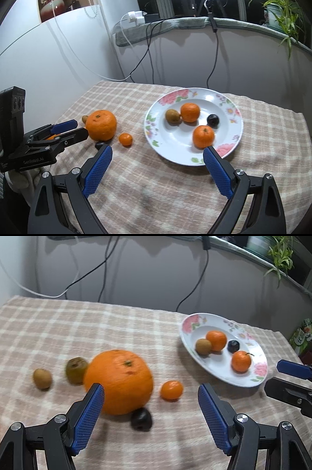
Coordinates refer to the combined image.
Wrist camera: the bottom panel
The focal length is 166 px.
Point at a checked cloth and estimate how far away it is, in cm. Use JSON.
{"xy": [73, 330], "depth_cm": 25.6}
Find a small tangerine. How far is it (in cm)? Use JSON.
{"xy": [171, 390], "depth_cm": 19.4}
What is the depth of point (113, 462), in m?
0.129
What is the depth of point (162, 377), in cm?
22.9
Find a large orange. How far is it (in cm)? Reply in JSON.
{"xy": [118, 381], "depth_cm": 14.6}
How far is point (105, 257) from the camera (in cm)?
41.3
